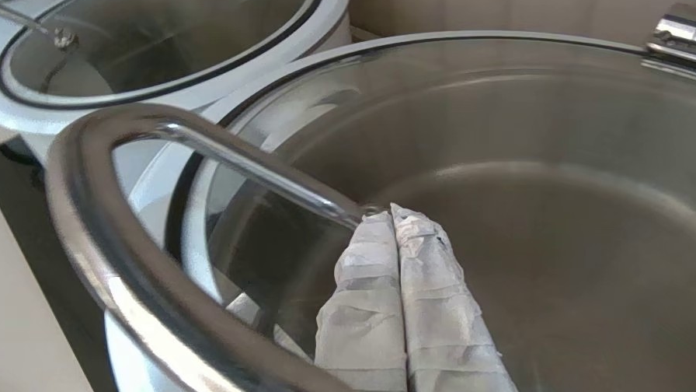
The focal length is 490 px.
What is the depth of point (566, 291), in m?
0.281
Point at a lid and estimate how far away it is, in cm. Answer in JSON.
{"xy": [168, 25], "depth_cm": 55.1}
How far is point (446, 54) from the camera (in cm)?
30.2
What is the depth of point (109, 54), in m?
0.522
